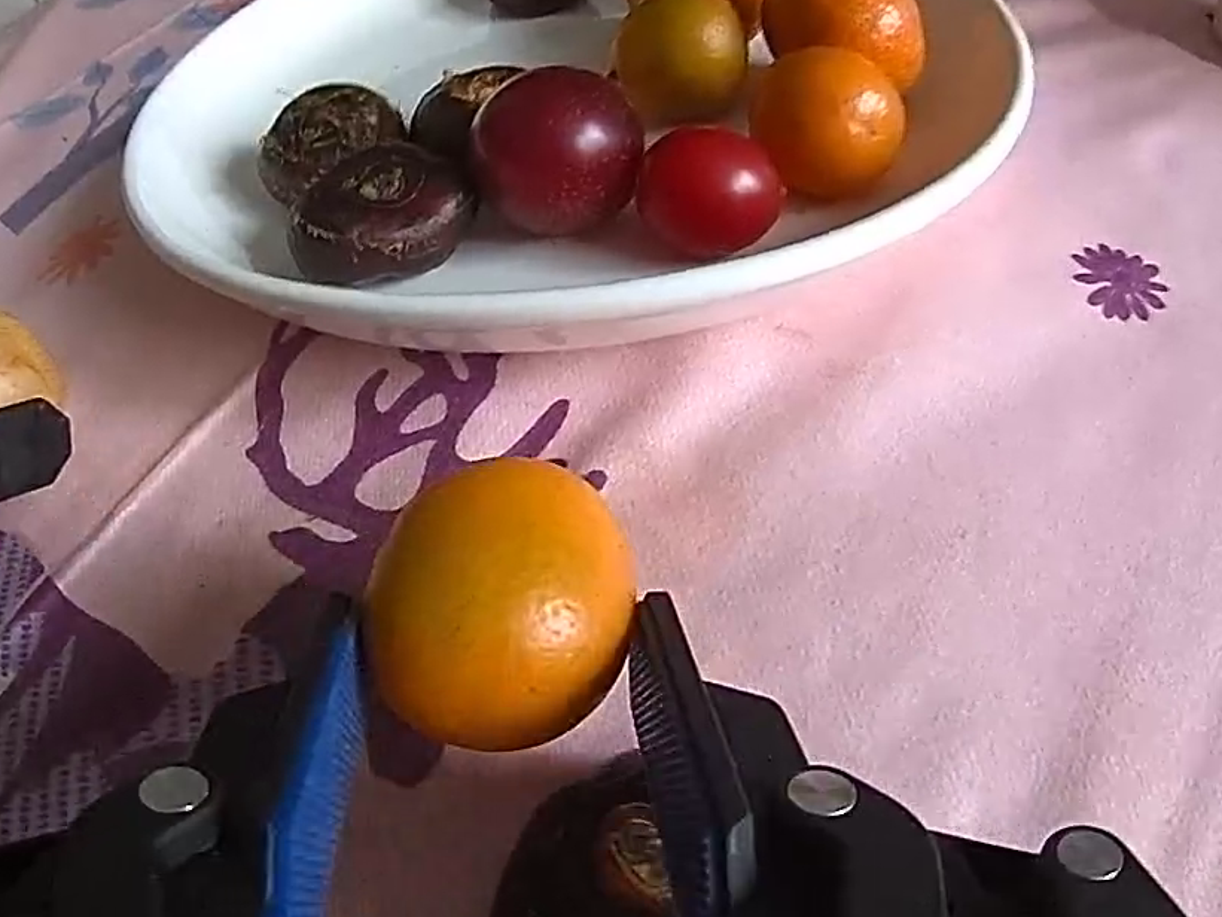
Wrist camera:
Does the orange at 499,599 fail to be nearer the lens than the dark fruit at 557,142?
no
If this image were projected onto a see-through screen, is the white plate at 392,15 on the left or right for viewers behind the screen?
right
